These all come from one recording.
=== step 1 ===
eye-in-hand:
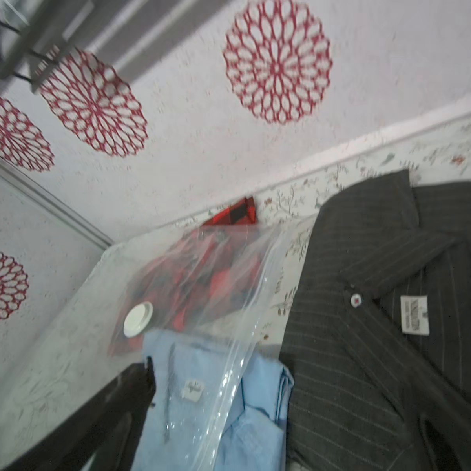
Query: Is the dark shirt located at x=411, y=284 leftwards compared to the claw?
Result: no
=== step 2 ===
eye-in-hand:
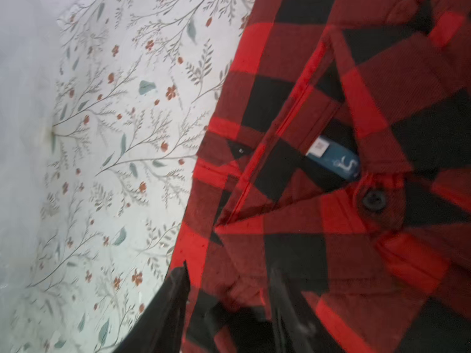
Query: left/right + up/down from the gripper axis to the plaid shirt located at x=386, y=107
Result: It needs 9.3 cm to the right and 5.9 cm up.
